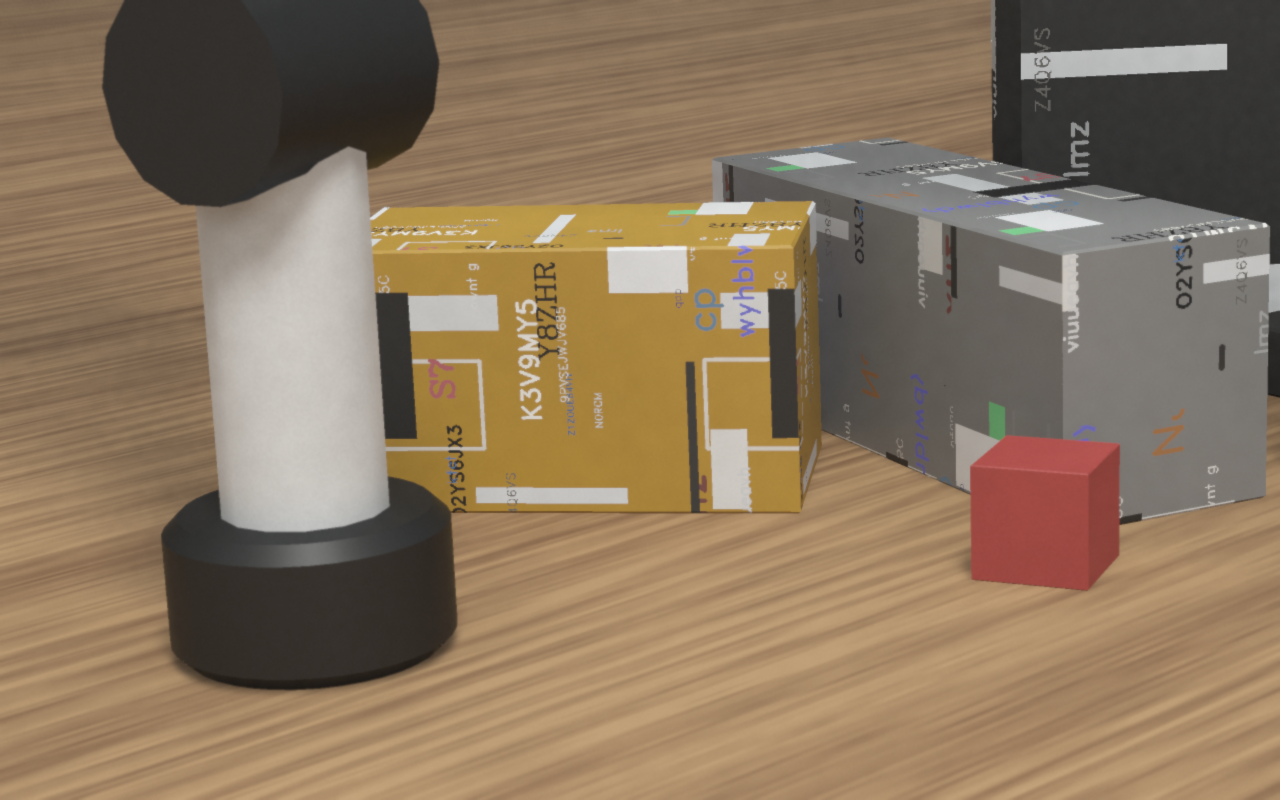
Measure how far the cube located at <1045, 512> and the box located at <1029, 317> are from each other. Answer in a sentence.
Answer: The segment joining the cube located at <1045, 512> and the box located at <1029, 317> has a length of 0.067 m.
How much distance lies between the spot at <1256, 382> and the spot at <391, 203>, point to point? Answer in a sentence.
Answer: The spot at <391, 203> lies at a distance from the spot at <1256, 382> of about 0.615 m.
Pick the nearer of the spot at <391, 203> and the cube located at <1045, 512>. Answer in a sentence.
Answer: Between the cube located at <1045, 512> and the spot at <391, 203>, the nearer to the camera turns out to be the cube located at <1045, 512>.
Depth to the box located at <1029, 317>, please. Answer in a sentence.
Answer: Seen from the camera, the box located at <1029, 317> lies at a depth of 0.708 m.
